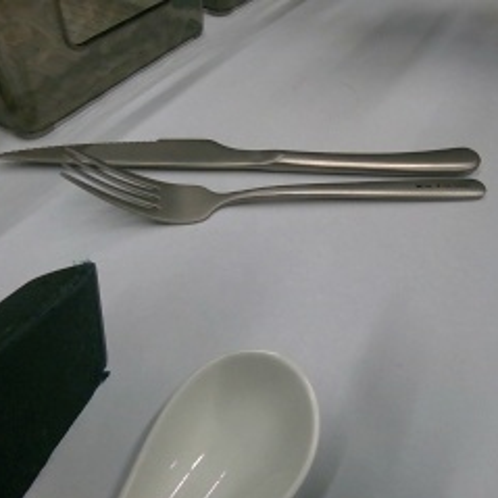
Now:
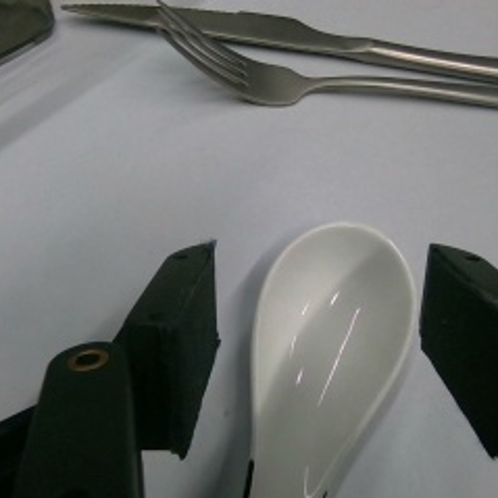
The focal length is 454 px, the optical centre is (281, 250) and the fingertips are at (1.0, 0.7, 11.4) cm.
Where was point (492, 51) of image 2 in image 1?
[400, 146]
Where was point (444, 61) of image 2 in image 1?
[352, 163]
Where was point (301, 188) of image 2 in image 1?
[204, 303]
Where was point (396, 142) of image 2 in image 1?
[304, 246]
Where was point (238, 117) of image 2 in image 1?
[148, 239]
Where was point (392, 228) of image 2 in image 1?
[296, 333]
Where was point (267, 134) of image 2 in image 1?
[175, 252]
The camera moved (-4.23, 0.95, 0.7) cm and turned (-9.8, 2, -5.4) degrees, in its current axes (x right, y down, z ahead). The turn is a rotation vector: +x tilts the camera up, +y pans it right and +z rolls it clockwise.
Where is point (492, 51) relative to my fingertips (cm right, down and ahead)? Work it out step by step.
Match in image 1: (400, 146)
Lens distortion: small
With the camera's turn undone = (400, 146) rotated by (9.8, -2, 5.4) degrees = (403, 73)
Parallax in x = 403 - 492 = -89 px
Pixels from centre = 403 - 281 = 122 px
Depth = (focal length * move right - pixels from centre * move ahead) / parallax = (454 * (-4.23) - 122 * 0.7) / (-89) = (-1920.42 - 85.4) / (-89) = -2005.82 / (-89) = 22.5 cm
Right of the camera = (x - centre x) * depth / focal length = (492 - 281) * 22.5 / 454 = 10.5 cm
Down from the camera = (y - centre y) * depth / focal length = (51 - 250) * 22.5 / 454 = -9.9 cm
Offset = (right, down, depth) - fingertips = (10.5, -9.9, 22.5) - (1.0, 0.7, 11.4) = (9.5, -10.6, 11.1) cm
Between the fingers? no
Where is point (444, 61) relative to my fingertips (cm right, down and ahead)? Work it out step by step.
Match in image 1: (352, 163)
Lens distortion: small
With the camera's turn undone = (352, 163) rotated by (9.8, -2, 5.4) degrees = (351, 87)
Parallax in x = 351 - 444 = -93 px
Pixels from centre = 351 - 281 = 70 px
Depth = (focal length * move right - pixels from centre * move ahead) / parallax = (454 * (-4.23) - 70 * 0.7) / (-93) = (-1920.42 - 49) / (-93) = -1969.42 / (-93) = 21.2 cm
Right of the camera = (x - centre x) * depth / focal length = (444 - 281) * 21.2 / 454 = 7.6 cm
Down from the camera = (y - centre y) * depth / focal length = (61 - 250) * 21.2 / 454 = -8.8 cm
Offset = (right, down, depth) - fingertips = (7.6, -8.8, 21.2) - (1.0, 0.7, 11.4) = (6.6, -9.5, 9.8) cm
Between the fingers? no
